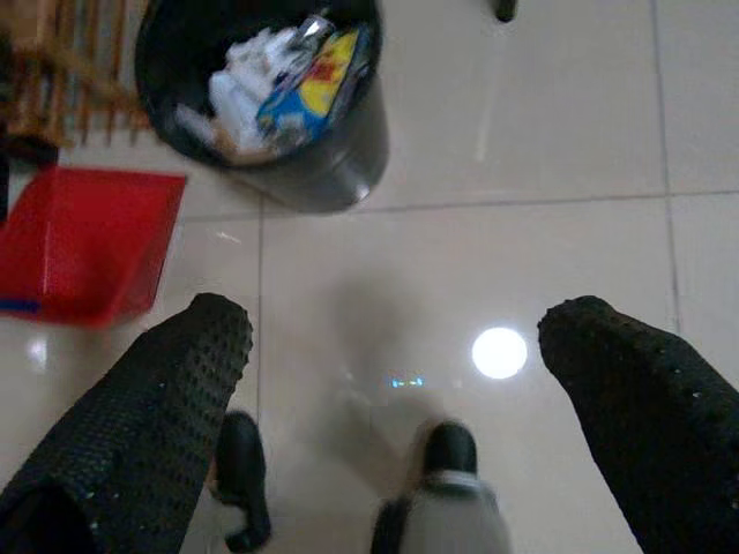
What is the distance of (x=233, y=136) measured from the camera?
52.9 centimetres

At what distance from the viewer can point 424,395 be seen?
647mm

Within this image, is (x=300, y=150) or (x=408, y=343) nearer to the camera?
(x=300, y=150)

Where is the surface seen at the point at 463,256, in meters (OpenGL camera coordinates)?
(0.137, 0.023, -0.660)

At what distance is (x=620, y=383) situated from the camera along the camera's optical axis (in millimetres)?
77

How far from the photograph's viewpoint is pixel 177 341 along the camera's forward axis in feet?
0.25

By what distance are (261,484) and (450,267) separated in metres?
0.38

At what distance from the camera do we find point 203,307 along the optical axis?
9.1 centimetres

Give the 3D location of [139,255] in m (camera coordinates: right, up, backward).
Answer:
(-0.342, 0.026, -0.698)

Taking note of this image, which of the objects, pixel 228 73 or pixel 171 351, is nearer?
pixel 171 351

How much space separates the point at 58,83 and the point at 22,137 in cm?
10.5

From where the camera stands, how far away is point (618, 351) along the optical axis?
0.249 feet

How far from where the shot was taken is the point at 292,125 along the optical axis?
0.48 metres

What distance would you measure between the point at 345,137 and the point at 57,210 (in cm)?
57.7

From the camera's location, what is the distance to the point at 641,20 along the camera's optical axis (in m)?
0.66

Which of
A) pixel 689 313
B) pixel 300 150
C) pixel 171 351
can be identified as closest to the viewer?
pixel 171 351

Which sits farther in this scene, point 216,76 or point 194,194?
point 194,194

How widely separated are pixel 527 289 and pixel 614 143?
0.784 feet

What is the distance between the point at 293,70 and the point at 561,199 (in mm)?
397

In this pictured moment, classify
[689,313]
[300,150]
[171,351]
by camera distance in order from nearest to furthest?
1. [171,351]
2. [300,150]
3. [689,313]

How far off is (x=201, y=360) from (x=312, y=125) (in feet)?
1.42

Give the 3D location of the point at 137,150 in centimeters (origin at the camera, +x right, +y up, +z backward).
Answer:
(-37.3, 19.9, -75.5)

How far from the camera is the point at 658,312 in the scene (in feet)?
2.02
